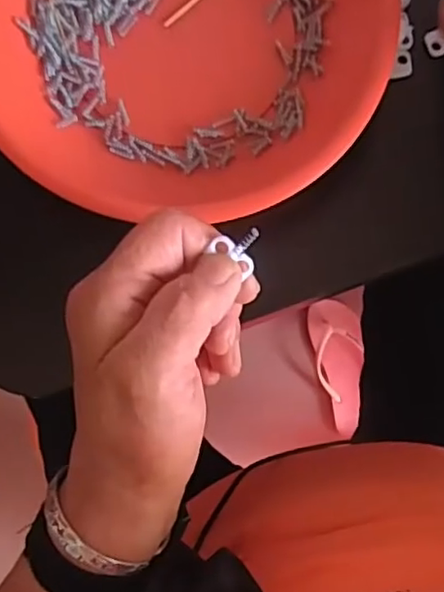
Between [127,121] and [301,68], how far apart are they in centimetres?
8.7

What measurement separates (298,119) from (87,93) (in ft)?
0.33

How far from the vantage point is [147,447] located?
0.21 metres

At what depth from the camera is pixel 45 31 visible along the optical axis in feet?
1.06

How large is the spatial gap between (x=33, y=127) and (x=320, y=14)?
0.14m

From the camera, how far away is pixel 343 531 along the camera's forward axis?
11.51 inches

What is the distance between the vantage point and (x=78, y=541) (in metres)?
0.23

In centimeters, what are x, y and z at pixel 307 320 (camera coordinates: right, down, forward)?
(14.7, 4.9, 102.8)

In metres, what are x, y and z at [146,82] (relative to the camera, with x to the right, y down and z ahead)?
(-0.033, -0.096, 0.318)

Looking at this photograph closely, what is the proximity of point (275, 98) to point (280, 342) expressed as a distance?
0.73 m

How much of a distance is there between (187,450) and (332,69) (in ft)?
0.64

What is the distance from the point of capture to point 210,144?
30.7 cm

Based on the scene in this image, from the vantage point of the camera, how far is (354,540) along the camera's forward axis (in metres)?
0.28

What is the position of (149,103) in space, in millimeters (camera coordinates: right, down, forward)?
(-32, -87, 316)

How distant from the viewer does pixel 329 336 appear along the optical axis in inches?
39.06

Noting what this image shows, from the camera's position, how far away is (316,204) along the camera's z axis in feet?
1.40

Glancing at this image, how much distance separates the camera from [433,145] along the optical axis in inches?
14.76

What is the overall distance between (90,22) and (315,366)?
751mm
